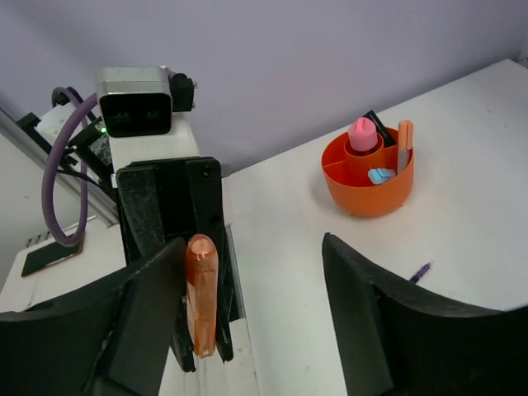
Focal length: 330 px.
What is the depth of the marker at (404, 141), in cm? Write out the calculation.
True size ~ 7.4 cm
Edges: (404, 168), (405, 121)
Size in the image = sqrt((405 - 404)**2 + (168 - 121)**2) = 47 px
Depth = focal length * true size / size in the image = 330 * 7.4 / 47 = 52.0 cm
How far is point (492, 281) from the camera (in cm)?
43.5
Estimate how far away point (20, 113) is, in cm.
63.0
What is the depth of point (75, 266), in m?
0.763
